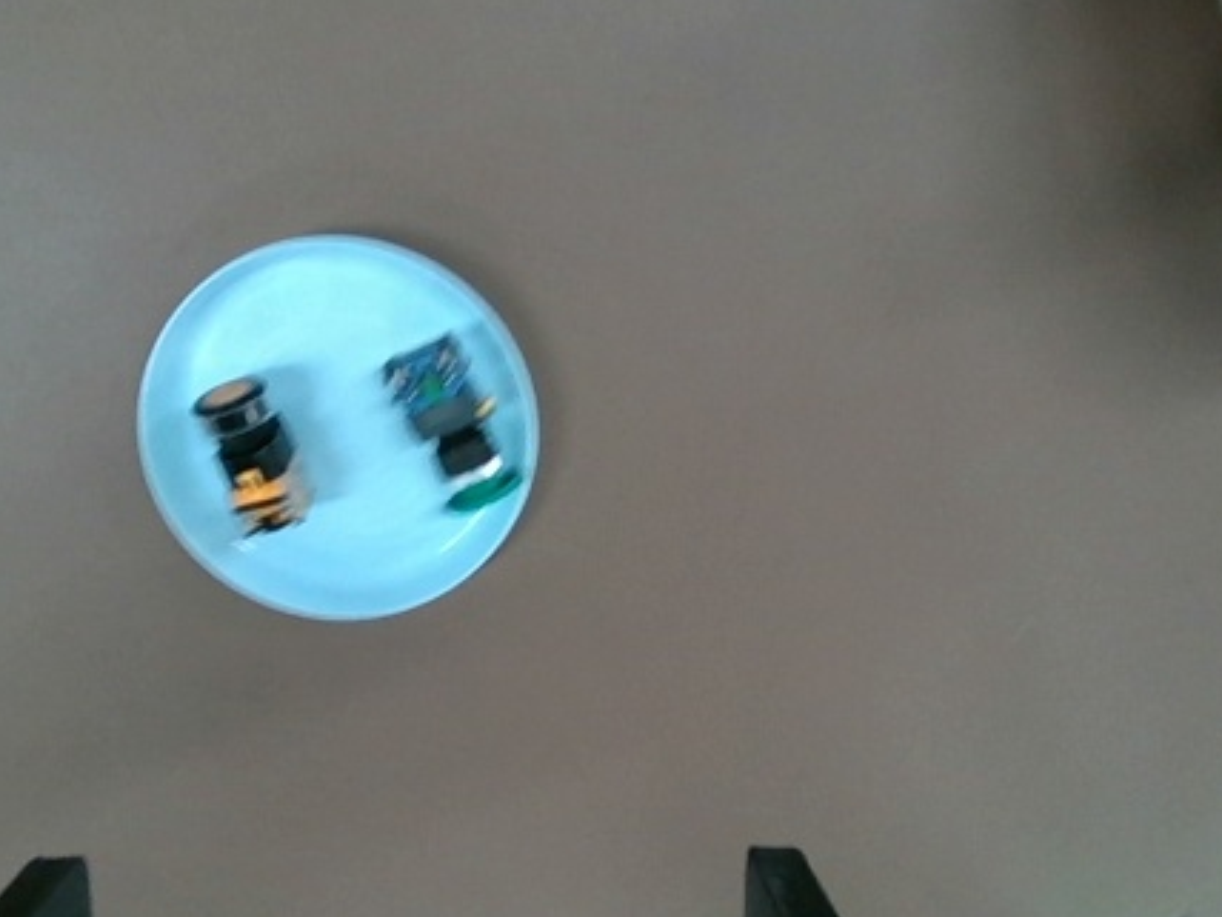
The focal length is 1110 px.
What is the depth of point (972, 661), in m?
0.564
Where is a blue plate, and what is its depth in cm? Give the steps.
Pixel: (309, 315)
Opposite edges: (198, 287), (479, 567)
Size in the image = sqrt((479 - 198)^2 + (567 - 287)^2) = 397 px
Physical size ≈ 18.5 cm
Depth = focal length * physical size / size in the image = 1110 * 18.5 / 397 = 51.7 cm
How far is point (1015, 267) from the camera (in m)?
0.503
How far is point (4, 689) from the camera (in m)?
0.581
